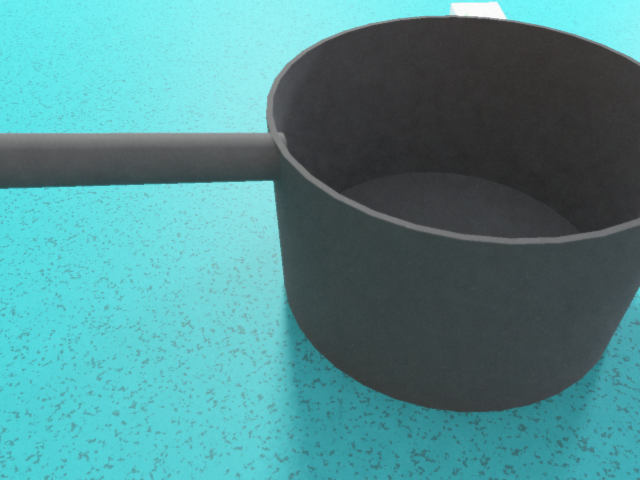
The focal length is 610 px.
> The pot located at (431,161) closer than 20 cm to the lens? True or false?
false
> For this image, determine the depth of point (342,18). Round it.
64 cm
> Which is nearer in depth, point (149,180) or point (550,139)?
point (149,180)
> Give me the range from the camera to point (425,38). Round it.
37 cm
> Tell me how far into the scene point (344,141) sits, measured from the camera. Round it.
40 cm
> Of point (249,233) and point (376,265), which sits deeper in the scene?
point (249,233)
